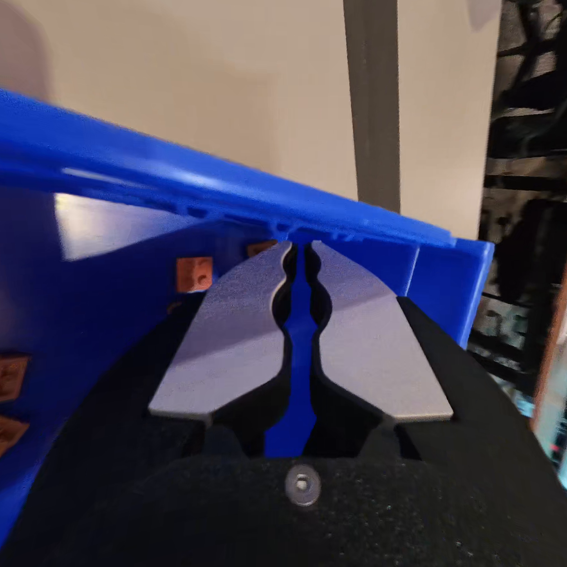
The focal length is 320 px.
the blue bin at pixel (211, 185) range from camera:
44 mm.
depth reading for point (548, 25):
1615 mm.
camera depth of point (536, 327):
1459 mm.
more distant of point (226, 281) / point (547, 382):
Point (547, 382).
